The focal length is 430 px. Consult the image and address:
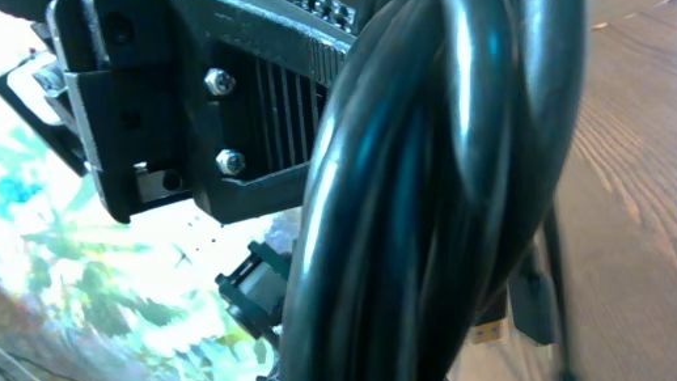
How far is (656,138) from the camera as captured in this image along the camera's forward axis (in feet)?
1.86

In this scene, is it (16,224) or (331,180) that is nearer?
(331,180)

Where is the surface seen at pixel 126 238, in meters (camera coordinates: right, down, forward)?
(-0.614, 0.141, 1.233)

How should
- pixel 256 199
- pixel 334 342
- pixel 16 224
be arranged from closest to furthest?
pixel 334 342 < pixel 256 199 < pixel 16 224

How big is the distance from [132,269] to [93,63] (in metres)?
1.37

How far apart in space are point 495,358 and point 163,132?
0.42 metres

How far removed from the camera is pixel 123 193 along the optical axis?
12.3 cm

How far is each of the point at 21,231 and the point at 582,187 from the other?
137.6 cm

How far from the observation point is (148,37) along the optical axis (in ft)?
0.34

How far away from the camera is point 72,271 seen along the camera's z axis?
1.31 m

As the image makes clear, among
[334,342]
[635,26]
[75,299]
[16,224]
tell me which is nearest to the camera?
[334,342]

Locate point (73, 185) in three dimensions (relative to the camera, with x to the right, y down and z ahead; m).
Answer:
(-0.679, -0.013, 1.097)

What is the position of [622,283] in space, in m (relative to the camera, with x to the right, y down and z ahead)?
(0.297, 0.097, 0.432)

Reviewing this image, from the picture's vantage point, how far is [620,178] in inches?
21.24

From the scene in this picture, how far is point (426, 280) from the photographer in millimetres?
65

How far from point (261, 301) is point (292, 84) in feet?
1.20

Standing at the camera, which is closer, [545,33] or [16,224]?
[545,33]

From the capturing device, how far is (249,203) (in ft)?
0.37

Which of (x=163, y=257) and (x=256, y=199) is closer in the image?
(x=256, y=199)

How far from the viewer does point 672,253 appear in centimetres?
43.3

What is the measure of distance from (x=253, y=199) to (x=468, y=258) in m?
0.06

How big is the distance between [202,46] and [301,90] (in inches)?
1.03

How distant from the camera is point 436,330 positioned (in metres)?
0.07
